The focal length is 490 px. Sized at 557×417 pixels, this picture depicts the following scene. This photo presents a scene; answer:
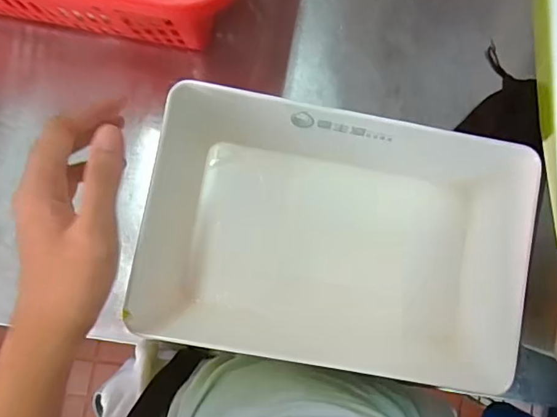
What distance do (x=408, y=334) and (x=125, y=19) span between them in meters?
0.410

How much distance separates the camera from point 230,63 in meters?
0.595

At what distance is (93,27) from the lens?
1.711 feet

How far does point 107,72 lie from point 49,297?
37.0 centimetres

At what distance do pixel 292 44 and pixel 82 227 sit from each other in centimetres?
39.1

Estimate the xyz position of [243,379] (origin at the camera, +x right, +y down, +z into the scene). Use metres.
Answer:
(-0.029, 0.144, 0.407)

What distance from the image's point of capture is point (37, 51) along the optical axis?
586 mm

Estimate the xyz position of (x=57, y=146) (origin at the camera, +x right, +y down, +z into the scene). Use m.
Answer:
(-0.129, -0.036, 0.296)

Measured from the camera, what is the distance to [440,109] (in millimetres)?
571

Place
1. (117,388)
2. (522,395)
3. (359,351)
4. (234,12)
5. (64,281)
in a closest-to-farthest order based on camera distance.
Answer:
(64,281) → (359,351) → (117,388) → (522,395) → (234,12)

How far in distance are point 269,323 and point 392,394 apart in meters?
0.127

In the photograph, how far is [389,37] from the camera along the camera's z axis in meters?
0.590

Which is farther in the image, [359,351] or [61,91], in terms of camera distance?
[61,91]

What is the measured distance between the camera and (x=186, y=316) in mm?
421

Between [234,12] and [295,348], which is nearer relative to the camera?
[295,348]

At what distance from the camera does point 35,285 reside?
11.40 inches

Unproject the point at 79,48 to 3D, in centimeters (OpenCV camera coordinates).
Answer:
(-23.1, -18.5, 59.0)

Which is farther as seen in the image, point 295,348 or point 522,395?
point 522,395

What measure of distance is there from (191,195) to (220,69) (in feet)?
0.732

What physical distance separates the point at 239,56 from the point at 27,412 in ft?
1.452

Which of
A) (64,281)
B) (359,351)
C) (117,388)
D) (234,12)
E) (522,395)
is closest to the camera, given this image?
(64,281)

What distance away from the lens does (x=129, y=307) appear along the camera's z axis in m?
0.367

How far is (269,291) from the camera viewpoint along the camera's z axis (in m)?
0.446
